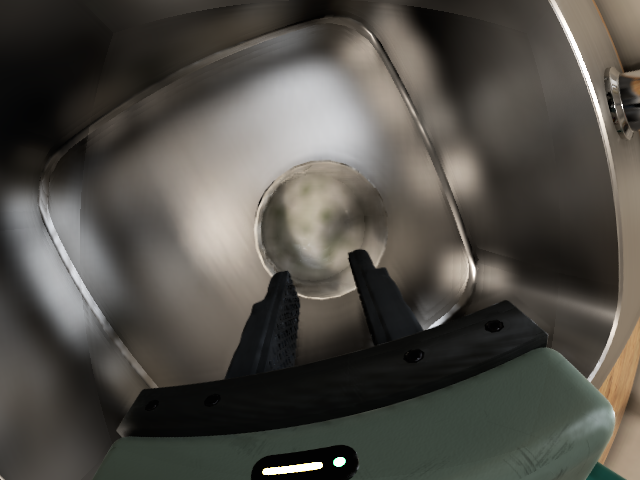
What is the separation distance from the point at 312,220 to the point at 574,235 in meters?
0.214

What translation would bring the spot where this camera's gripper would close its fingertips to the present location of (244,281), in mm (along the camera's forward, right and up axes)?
(60, -64, -10)

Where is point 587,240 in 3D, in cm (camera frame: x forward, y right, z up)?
(16.8, 20.1, 0.0)

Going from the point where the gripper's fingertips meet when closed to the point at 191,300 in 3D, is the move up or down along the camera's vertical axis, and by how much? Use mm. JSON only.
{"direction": "down", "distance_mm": 26}

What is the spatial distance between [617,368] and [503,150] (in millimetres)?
254

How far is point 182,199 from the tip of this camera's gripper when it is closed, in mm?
129

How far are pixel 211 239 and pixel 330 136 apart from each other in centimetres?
13.0

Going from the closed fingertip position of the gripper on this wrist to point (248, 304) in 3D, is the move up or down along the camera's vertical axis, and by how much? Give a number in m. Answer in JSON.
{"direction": "down", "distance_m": 0.030}

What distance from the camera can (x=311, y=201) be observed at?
0.247m

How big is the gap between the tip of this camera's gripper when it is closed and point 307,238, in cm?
7.1

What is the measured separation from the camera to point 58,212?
0.190m

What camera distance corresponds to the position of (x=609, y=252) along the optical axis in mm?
152

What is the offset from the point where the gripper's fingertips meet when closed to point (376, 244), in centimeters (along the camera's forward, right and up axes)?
(5.1, 4.2, 2.0)

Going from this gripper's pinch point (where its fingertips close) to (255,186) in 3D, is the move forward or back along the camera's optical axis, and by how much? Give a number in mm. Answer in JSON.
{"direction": "forward", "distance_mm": 54}

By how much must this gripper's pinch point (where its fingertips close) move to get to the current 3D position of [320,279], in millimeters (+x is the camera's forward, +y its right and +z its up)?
(61, -2, -8)

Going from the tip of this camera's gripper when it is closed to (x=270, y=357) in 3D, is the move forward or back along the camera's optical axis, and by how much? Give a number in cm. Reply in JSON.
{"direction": "back", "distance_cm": 8.3}

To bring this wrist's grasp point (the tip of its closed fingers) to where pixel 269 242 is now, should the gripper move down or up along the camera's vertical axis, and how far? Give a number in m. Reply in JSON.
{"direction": "up", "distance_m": 0.022}

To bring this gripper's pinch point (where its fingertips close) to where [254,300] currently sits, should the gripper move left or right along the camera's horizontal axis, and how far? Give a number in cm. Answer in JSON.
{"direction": "left", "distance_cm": 5.7}

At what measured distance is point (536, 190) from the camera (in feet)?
0.640

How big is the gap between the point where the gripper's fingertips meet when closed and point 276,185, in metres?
0.070
